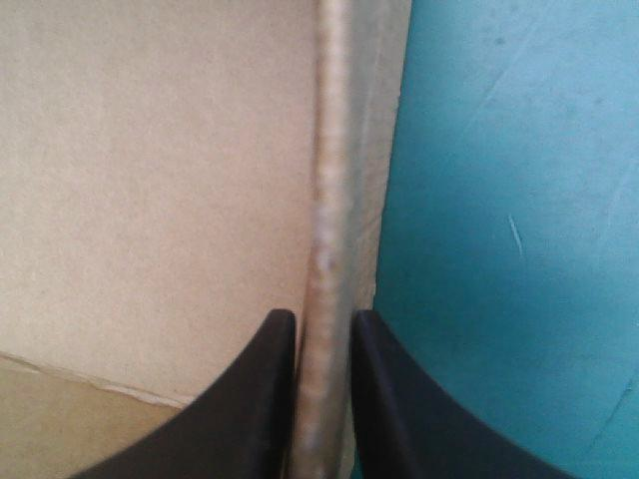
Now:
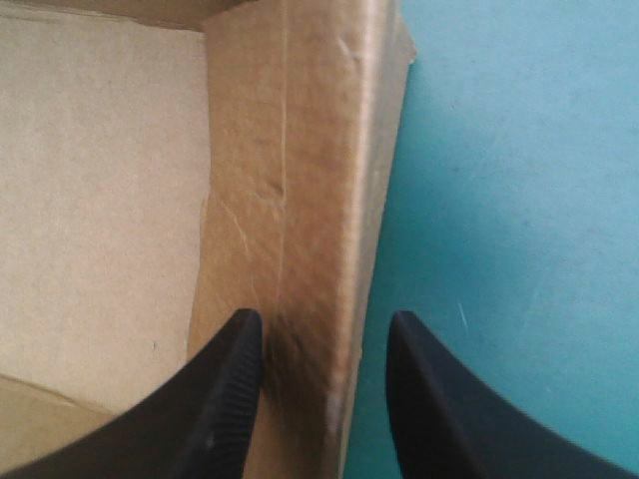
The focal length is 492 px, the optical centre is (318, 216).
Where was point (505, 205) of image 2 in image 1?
[572, 71]
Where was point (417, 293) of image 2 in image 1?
[452, 207]
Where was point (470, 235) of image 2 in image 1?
[523, 119]
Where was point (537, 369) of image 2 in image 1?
[625, 300]
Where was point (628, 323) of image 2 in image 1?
out of view
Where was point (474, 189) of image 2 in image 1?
[527, 54]
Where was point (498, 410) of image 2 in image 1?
on the gripper
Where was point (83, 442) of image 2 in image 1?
on the gripper
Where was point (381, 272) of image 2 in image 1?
[403, 183]
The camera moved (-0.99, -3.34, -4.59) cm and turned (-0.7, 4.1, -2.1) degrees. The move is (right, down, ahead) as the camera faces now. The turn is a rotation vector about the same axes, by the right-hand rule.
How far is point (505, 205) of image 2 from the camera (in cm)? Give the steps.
Match in image 1: (572, 71)
Lens distortion: small
Without the rotation = (572, 71) rotated by (0.7, -4.1, 2.1) degrees = (535, 78)
Shift in y = 78 - 205 = -127 px
Pixels from centre = 78 - 216 = -138 px
Depth = (focal length * move down - pixels from centre * move ahead) / shift = (492 * (-3.34) - (-138) * (-4.59)) / (-127) = (-1643.28 - 633.42) / (-127) = -2276.7 / (-127) = 17.9 cm
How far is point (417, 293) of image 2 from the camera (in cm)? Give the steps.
Match in image 1: (452, 207)
Lens distortion: small
Without the rotation = (452, 207) rotated by (0.7, -4.1, 2.1) degrees = (415, 205)
Shift in y = 205 - 293 = -88 px
Pixels from centre = 205 - 216 = -11 px
Depth = (focal length * move down - pixels from centre * move ahead) / shift = (492 * (-3.34) - (-11) * (-4.59)) / (-88) = (-1643.28 - 50.49) / (-88) = -1693.77 / (-88) = 19.2 cm
